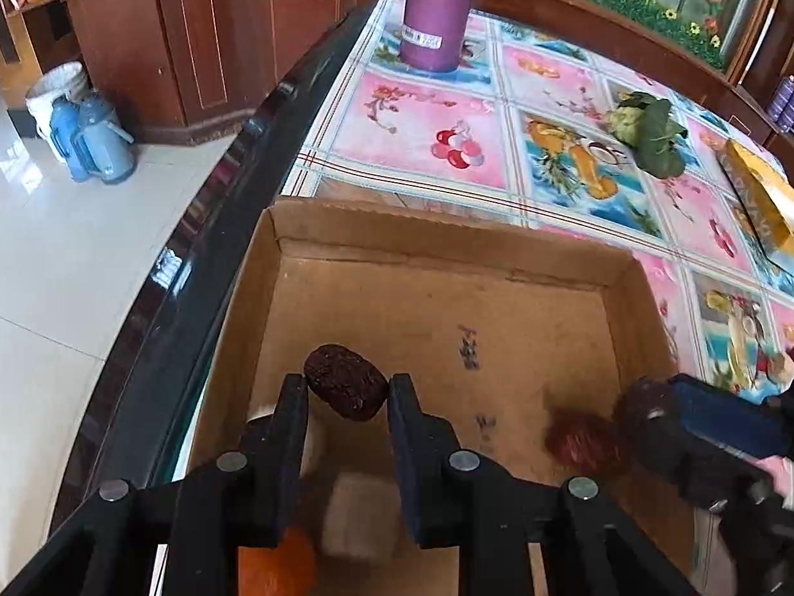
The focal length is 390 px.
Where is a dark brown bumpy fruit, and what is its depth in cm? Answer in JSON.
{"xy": [345, 381], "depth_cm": 12.1}
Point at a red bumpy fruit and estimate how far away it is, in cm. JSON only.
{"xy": [580, 437], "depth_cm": 13.8}
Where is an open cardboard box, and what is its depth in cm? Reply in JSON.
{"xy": [439, 242], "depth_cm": 19.4}
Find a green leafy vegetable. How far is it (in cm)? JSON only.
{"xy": [648, 129], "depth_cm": 27.1}
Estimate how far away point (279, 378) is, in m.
0.171
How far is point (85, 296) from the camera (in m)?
1.040
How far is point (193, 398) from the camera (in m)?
0.166
